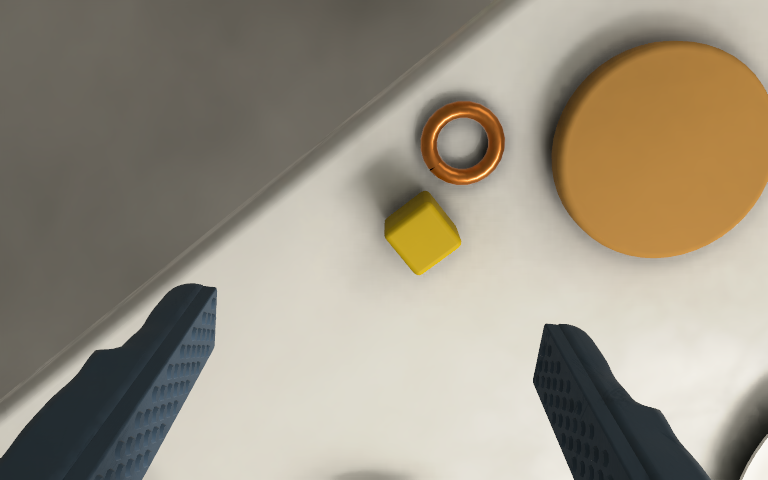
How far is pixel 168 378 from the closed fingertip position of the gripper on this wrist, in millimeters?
57

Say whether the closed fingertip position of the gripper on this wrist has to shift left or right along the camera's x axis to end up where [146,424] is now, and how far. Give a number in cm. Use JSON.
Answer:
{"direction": "left", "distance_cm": 4.0}

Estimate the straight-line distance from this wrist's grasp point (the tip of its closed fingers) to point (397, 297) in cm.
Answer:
17.2

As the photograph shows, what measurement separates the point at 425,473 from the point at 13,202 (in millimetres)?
976

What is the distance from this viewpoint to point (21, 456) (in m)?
0.094

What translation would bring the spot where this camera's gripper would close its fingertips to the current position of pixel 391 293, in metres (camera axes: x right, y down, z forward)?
(0.005, 0.003, 0.171)

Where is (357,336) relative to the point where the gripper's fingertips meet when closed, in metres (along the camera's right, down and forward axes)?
(-0.012, 0.026, 0.178)

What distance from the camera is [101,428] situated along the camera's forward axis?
103mm

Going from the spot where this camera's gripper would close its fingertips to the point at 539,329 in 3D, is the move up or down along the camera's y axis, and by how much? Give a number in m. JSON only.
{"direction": "down", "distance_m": 0.023}

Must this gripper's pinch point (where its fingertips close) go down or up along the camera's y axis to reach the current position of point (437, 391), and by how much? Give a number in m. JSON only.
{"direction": "down", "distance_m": 0.057}

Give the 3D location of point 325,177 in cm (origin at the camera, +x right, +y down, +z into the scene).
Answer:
(-2.8, -3.0, 32.0)

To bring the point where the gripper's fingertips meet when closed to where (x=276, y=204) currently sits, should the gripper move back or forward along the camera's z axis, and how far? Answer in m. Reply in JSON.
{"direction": "forward", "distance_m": 0.158}

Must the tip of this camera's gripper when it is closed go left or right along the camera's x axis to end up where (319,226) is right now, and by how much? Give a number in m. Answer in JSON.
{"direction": "left", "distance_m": 0.030}

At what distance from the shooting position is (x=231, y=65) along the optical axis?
1.021 m

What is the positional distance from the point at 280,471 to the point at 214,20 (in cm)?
80.8

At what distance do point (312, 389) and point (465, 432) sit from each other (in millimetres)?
87

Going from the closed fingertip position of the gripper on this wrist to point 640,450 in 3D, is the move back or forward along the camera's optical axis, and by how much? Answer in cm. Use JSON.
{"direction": "back", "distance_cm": 5.3}

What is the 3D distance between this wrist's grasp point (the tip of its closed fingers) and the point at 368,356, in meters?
0.186

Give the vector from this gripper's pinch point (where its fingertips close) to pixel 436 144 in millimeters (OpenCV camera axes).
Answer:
(26, -68, 143)

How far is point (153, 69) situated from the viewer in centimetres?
102.4
